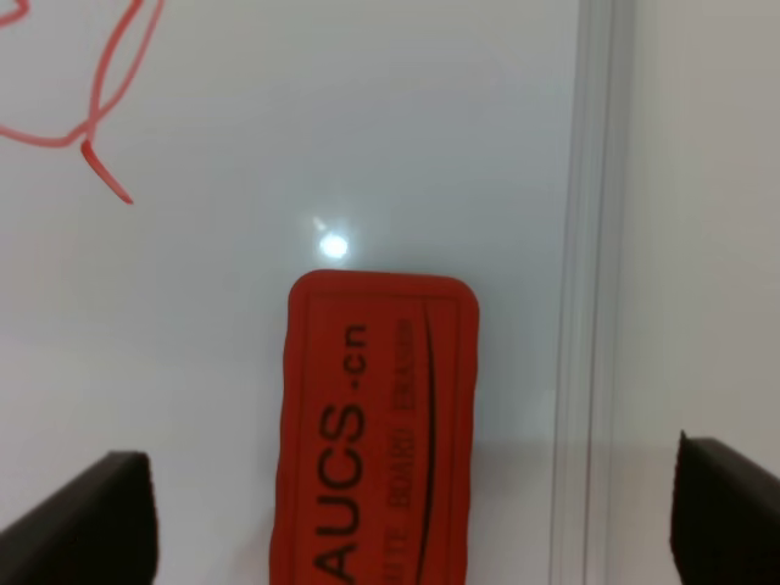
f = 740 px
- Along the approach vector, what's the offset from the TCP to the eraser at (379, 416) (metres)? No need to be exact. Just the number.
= 0.09
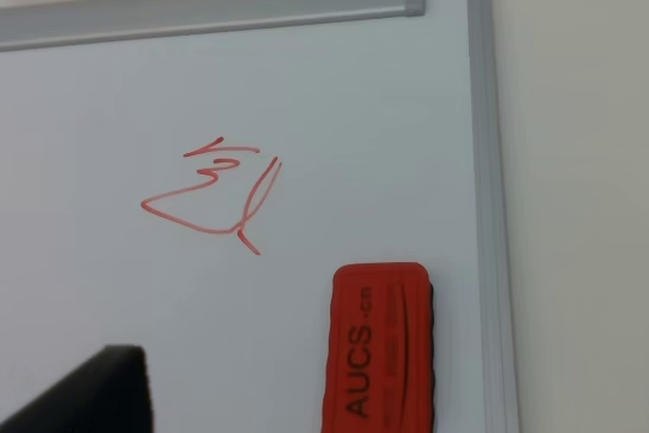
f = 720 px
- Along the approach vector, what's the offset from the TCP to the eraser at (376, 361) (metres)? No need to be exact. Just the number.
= 0.23
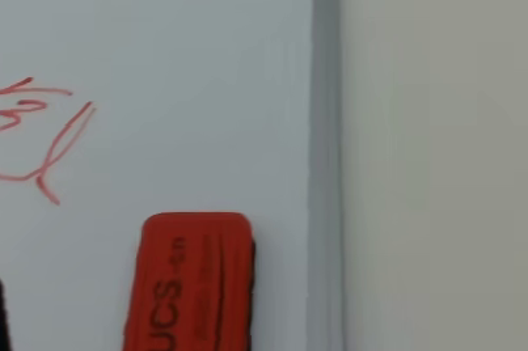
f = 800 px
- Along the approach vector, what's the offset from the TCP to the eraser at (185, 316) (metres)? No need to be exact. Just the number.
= 0.21
